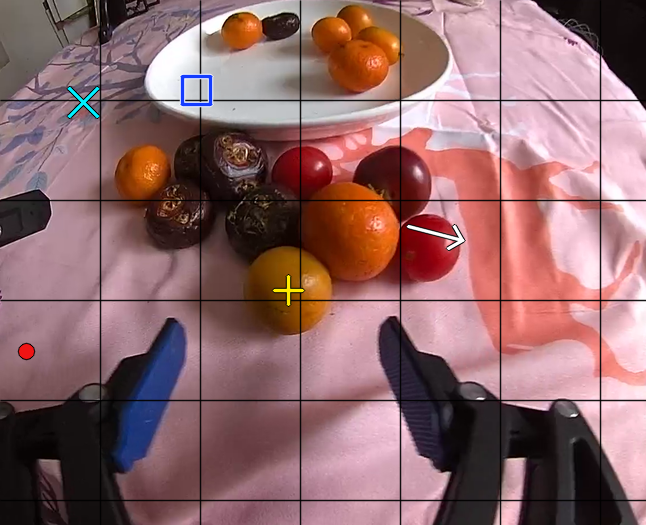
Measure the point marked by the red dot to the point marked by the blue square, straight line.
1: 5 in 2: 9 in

2

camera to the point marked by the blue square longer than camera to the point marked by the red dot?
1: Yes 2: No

1

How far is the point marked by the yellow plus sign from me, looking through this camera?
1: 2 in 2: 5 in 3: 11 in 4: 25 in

2

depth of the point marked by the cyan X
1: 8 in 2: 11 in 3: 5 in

2

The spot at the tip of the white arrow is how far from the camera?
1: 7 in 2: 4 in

1

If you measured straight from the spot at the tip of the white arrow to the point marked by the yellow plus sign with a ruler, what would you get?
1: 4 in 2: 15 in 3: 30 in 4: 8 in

1

